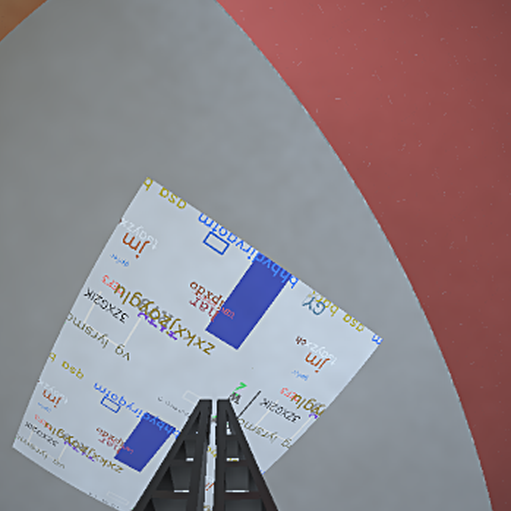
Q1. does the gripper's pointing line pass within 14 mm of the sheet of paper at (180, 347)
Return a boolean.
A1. False

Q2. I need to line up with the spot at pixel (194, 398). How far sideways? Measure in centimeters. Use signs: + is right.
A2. -2

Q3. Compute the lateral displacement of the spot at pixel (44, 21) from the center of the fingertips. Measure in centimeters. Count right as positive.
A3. -14

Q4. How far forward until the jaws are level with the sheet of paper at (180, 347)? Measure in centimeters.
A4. 9

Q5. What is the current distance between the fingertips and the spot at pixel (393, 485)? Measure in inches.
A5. 11

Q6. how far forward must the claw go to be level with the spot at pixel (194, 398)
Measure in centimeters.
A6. 9

